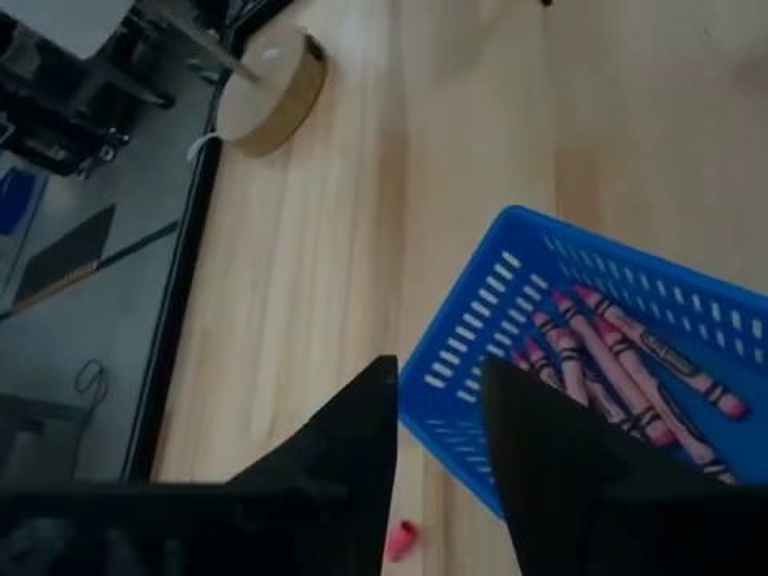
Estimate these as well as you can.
<question>For the red scrap near (400, 541), what's the left/right correction for the gripper? Roughly is fine. Spell it out.</question>
<answer>one centimetre to the left</answer>
<question>In the hand cam, gripper up or down to aim squarely at the red scrap near (400, 541)?</question>
<answer>down</answer>
<question>please estimate depth for the red scrap near (400, 541)
Roughly is fine. Spell it out.</question>
<answer>twenty-seven centimetres</answer>
